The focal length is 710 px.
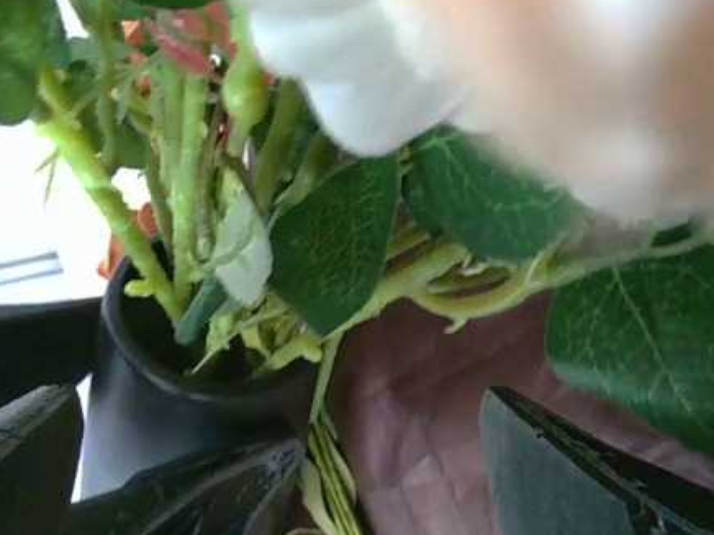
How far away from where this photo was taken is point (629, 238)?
0.344 feet

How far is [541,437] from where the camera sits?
0.12 metres

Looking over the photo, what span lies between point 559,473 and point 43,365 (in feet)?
0.63

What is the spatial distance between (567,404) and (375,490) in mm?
106

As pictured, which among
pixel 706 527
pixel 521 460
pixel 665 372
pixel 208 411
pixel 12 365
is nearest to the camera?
pixel 706 527

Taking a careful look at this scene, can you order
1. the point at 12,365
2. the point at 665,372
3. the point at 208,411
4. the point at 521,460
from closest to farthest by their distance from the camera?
the point at 665,372 < the point at 521,460 < the point at 208,411 < the point at 12,365

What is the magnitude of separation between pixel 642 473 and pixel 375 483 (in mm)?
163

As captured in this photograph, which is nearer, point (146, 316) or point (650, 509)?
point (650, 509)

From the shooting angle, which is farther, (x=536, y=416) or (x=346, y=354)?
(x=346, y=354)

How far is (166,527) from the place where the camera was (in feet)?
0.60

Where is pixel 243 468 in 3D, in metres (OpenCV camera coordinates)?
(-0.033, 0.058, 0.201)

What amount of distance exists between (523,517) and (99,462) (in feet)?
0.52

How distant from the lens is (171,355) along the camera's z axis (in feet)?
0.68

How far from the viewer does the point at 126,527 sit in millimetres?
163

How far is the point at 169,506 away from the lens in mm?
175

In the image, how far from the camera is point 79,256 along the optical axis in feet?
2.27

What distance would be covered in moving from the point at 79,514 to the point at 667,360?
0.13 metres

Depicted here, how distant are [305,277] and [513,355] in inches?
3.00

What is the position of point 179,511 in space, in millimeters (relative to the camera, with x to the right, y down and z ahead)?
(-47, 65, 182)

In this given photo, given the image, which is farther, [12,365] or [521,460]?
[12,365]

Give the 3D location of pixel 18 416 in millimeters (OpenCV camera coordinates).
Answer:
(-57, 25, 114)

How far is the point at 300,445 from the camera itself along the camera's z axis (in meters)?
0.22

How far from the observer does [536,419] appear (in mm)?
121
